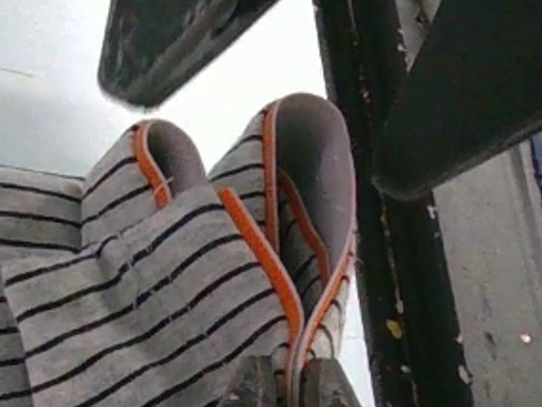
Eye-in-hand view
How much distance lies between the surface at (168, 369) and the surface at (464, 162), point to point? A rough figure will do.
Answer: Looks like 78 mm.
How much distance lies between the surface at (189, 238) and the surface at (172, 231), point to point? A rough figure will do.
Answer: Looks like 4 mm.
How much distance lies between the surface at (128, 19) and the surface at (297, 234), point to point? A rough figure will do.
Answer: Looks like 54 mm.
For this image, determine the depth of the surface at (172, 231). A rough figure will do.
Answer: The surface at (172, 231) sits about 158 mm away.
